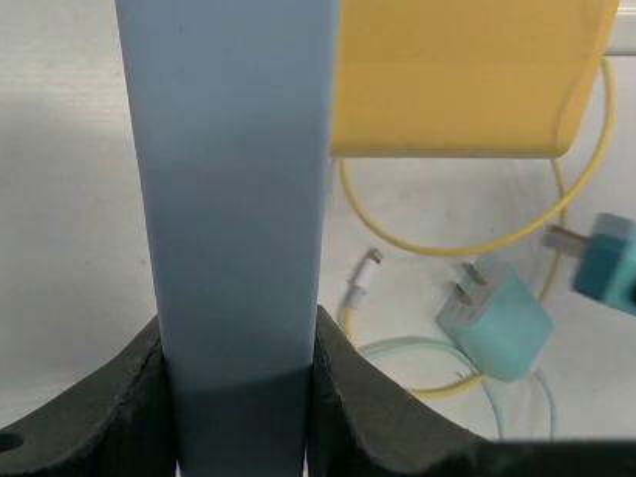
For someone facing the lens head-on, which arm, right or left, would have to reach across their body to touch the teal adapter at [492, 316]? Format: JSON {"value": "right"}
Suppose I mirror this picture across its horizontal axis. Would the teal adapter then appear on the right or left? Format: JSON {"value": "right"}
